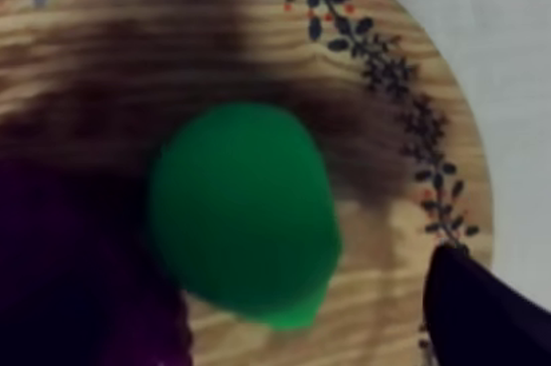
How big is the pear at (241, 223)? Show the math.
Real size ~ 6.0 cm
Edges: (210, 303), (285, 111)
Size in the image = sqrt((285 - 210)**2 + (303 - 111)**2) = 206 px
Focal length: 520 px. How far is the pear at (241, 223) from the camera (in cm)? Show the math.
Depth = focal length * real size / size in the image = 520 * 6.0 / 206 = 15.1 cm
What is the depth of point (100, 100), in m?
0.167
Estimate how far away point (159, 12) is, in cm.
16.2
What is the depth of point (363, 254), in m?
0.207
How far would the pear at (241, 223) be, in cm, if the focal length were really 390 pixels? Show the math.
Depth = focal length * real size / size in the image = 390 * 6.0 / 206 = 11.4 cm
